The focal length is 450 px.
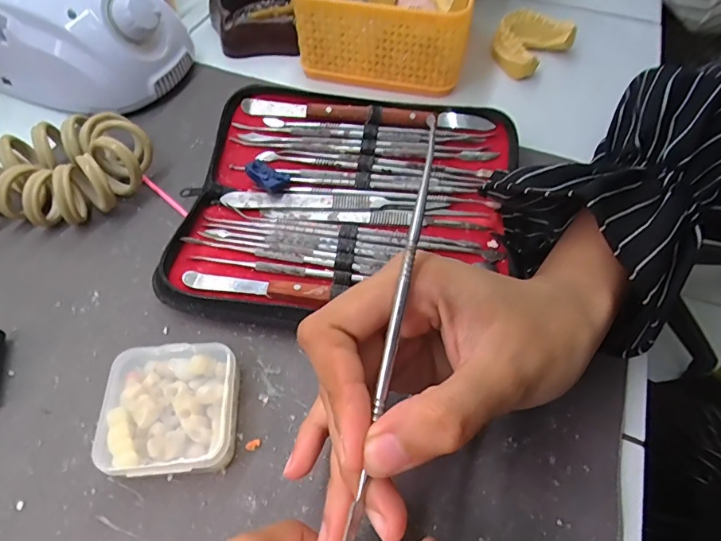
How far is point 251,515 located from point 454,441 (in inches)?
4.38

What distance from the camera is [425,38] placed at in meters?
0.322

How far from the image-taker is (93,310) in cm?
24.6

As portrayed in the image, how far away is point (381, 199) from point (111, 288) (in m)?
0.165

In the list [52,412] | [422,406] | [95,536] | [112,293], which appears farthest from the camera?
[112,293]

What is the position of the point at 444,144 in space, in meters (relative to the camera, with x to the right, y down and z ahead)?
(0.056, -0.084, 0.301)

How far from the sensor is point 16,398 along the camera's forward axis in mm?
220

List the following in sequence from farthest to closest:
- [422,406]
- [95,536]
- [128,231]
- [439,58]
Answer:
[439,58] → [128,231] → [95,536] → [422,406]

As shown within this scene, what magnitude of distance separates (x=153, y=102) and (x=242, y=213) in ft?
0.475

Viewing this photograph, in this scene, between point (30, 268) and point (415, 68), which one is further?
point (415, 68)

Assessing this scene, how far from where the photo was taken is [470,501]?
19.4 centimetres

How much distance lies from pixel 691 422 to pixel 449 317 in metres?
0.387

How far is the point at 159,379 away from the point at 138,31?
0.243 meters

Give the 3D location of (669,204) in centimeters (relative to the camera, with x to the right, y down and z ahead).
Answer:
(14.6, -3.1, 21.4)

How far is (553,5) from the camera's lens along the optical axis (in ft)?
1.424

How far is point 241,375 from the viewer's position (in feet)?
0.746

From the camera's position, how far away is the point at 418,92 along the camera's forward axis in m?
0.357

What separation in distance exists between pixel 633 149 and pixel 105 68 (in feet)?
1.102

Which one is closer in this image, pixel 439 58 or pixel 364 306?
pixel 364 306

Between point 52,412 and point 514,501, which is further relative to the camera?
point 52,412

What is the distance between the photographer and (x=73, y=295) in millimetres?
251

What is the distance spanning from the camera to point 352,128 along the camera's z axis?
30.2 cm

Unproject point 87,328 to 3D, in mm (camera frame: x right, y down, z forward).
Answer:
(-145, 31, 241)
